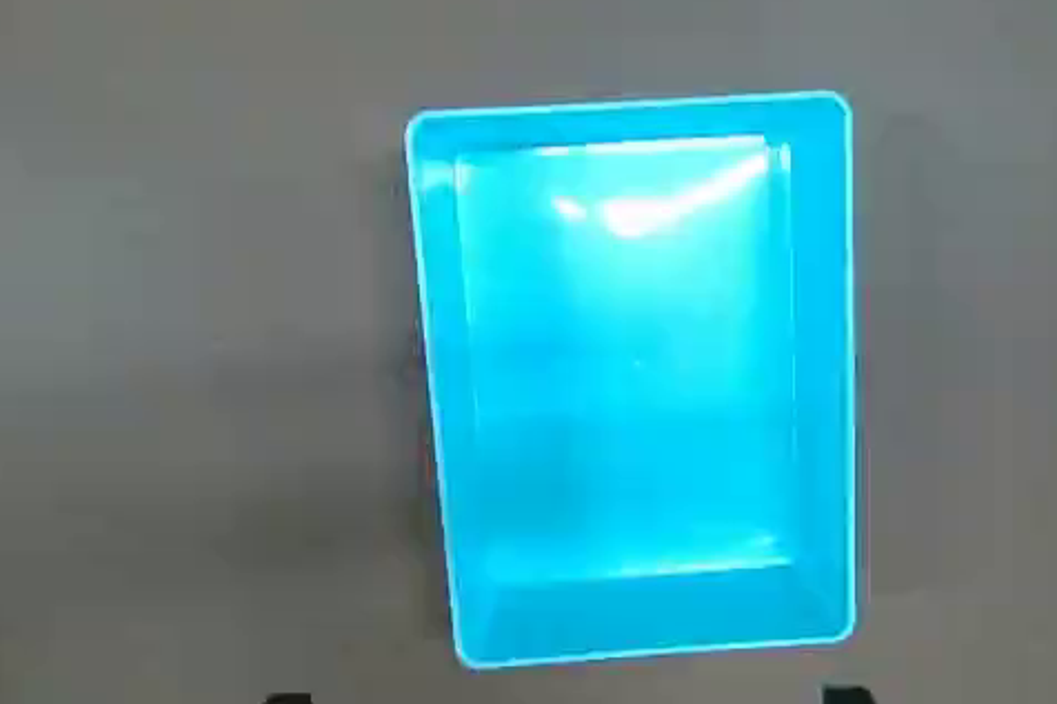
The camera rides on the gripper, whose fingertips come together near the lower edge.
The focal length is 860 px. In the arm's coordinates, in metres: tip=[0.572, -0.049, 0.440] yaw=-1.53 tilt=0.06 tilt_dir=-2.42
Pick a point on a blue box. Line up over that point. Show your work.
Blue box: pixel (633, 380)
Spot straight below the gripper: (591, 374)
Gap right in the image ≈ 0.029 m
Gap up in the image ≈ -0.005 m
Image right, in the arm's axes = (cos(yaw), sin(yaw)) = (cos(-1.53), sin(-1.53)) = (0.041, -0.999)
Image up, in the arm's axes = (-sin(yaw), cos(yaw)) = (0.999, 0.041)
Move = gap right × image right + gap up × image up = 0.029 × (0.041, -0.999) + (-0.005) × (0.999, 0.041) = (-0.004, -0.029) m
Goal = tip + move = (0.572, -0.049) + (-0.004, -0.029) = (0.568, -0.078) m
Distance to move = √((-0.004)² + (-0.029)²) = 0.029 m
Lined up before the move (within 0.02 m)? 0.029 ≥ 0.02, so no
